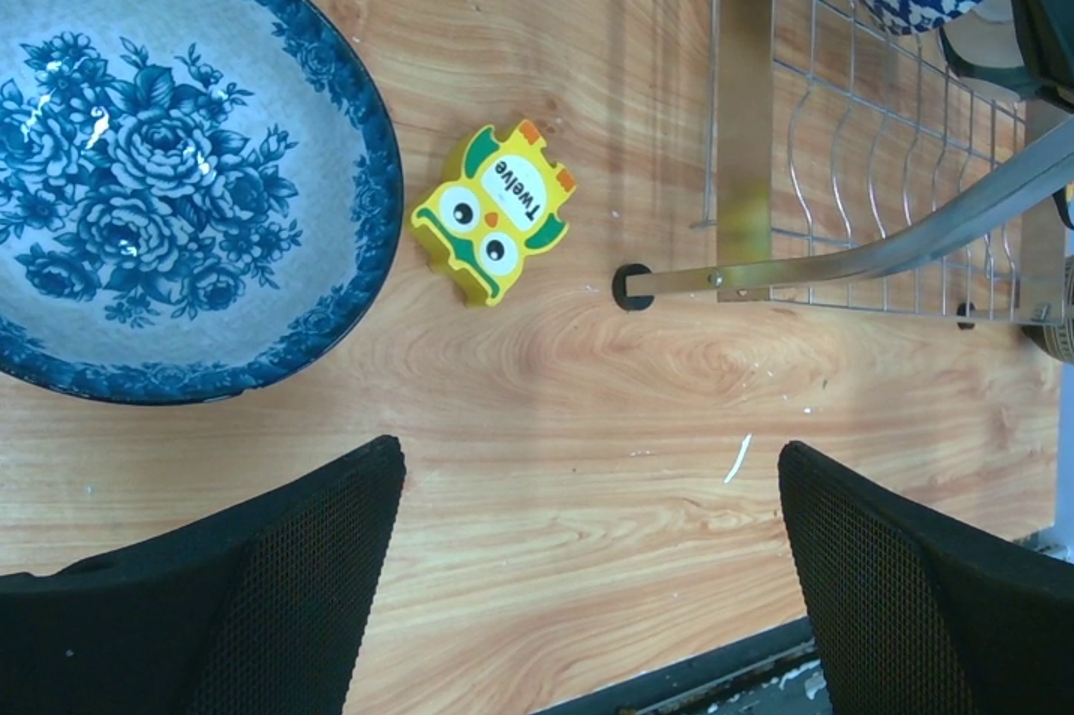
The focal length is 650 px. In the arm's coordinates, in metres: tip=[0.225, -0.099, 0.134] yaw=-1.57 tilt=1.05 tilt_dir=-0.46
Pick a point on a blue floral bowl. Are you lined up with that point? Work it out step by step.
Blue floral bowl: at (174, 180)
Spot straight below the gripper: (389, 414)
Gap right in the picture ≈ -0.074 m
Gap up in the picture ≈ 0.074 m
Picture right, in the arm's axes = (cos(yaw), sin(yaw)) = (cos(-1.57), sin(-1.57)) = (0.001, -1.000)
Picture up, in the arm's axes = (-sin(yaw), cos(yaw)) = (1.000, 0.001)
Move = gap right × picture right + gap up × picture up = -0.074 × (0.001, -1.000) + 0.074 × (1.000, 0.001) = (0.074, 0.074) m
New position = tip + move = (0.225, -0.099) + (0.074, 0.074) = (0.299, -0.025) m
Distance to move = √(0.074² + 0.074²) = 0.105 m
Lined up (within 0.02 m)? 0.105 ≥ 0.02, so no
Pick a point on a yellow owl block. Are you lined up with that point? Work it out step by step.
Yellow owl block: at (488, 224)
Spot straight below the gripper: (389, 414)
Gap right in the picture ≈ 0.030 m
Gap up in the picture ≈ 0.075 m
Picture right, in the arm's axes = (cos(yaw), sin(yaw)) = (cos(-1.57), sin(-1.57)) = (0.001, -1.000)
Picture up, in the arm's axes = (-sin(yaw), cos(yaw)) = (1.000, 0.001)
Move = gap right × picture right + gap up × picture up = 0.030 × (0.001, -1.000) + 0.075 × (1.000, 0.001) = (0.075, -0.030) m
New position = tip + move = (0.225, -0.099) + (0.075, -0.030) = (0.300, -0.129) m
Distance to move = √(0.075² + (-0.030)²) = 0.081 m
Lined up (within 0.02 m)? 0.081 ≥ 0.02, so no
